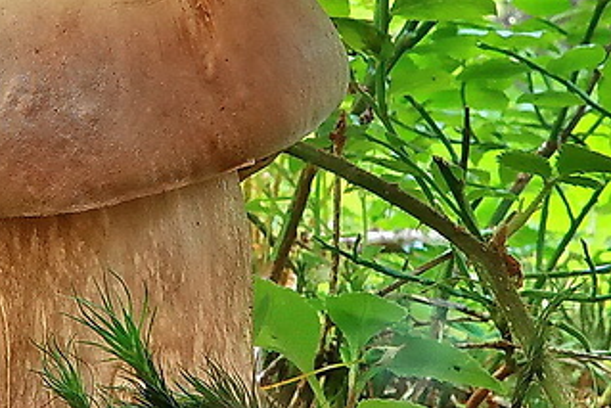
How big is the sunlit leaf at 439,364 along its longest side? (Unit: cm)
2.3
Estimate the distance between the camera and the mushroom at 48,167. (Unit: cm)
22.0
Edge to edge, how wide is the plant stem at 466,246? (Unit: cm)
0.5
